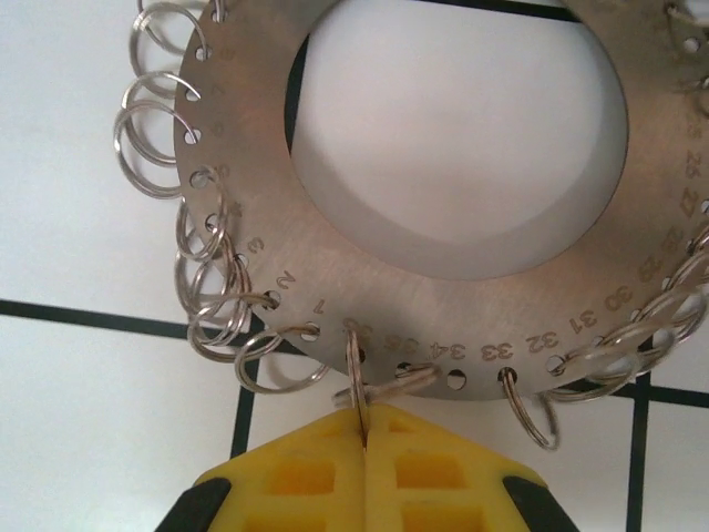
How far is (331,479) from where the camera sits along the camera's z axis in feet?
0.226

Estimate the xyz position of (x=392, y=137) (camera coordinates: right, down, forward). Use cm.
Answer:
(1.0, -3.5, 11.6)

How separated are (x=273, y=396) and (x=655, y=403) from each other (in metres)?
0.097

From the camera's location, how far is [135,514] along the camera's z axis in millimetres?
106

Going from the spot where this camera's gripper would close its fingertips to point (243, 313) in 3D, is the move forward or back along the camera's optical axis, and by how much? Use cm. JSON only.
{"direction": "forward", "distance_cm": 1.8}

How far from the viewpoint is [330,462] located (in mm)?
70

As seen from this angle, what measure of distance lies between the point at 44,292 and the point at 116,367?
0.089ft

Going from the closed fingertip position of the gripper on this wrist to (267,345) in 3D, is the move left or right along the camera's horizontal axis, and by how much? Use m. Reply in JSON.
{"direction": "left", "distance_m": 0.024}

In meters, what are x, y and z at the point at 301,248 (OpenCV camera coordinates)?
(-0.013, -0.006, 0.112)

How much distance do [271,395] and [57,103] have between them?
9.6 centimetres

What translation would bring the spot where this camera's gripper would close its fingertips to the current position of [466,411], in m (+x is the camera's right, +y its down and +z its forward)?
(0.026, 0.001, 0.016)

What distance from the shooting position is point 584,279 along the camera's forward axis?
111 millimetres

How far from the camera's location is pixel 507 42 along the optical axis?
4.67 inches

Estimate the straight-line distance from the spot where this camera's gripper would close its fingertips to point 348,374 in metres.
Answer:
0.018

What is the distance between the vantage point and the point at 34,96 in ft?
0.378

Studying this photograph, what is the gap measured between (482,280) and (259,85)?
7.7 centimetres

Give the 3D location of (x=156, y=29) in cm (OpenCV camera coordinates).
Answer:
(-5.4, -6.5, 11.8)

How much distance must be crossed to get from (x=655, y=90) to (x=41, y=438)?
0.598 ft

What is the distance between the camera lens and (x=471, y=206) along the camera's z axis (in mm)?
114

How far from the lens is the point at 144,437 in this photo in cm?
10.7

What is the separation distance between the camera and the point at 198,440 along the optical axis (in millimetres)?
108
